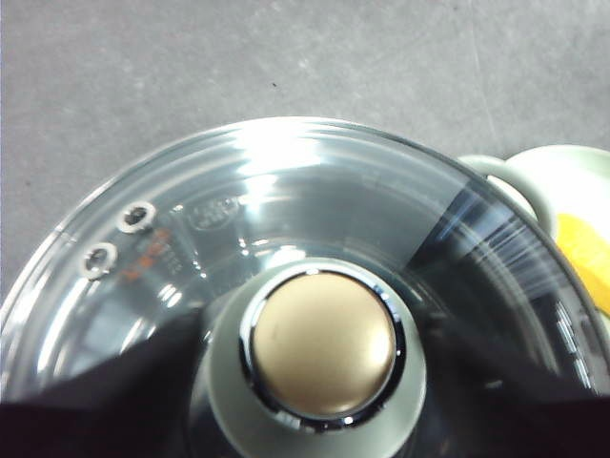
I'd like the distance from the camera to the knob at pixel (324,348). Answer in centimetres. Answer: 8.0 cm
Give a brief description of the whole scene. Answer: A transparent lid with a pale green and tan knob fills much of the view, above a plain grey surface. At the right edge there are pale green items and something yellow-orange. Dark, blurred shapes reach in from the lower corners.
Is the camera closer to the surface at (194,113) than to the surface at (582,352)? Return a boolean. Answer: false
Of the surface at (449,185) and the surface at (436,37), which is a longer way from the camera? Answer: the surface at (436,37)
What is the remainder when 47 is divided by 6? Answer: The remainder is 5
Does the surface at (118,319) lie farther from the camera than the surface at (228,360)? Return a boolean. Answer: true
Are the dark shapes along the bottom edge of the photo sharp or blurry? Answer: They are blurry.
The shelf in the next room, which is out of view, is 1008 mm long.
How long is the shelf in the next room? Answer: The shelf in the next room is 1008 mm long.
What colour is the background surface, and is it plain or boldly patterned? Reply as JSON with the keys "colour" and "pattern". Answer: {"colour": "grey", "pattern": "plain"}
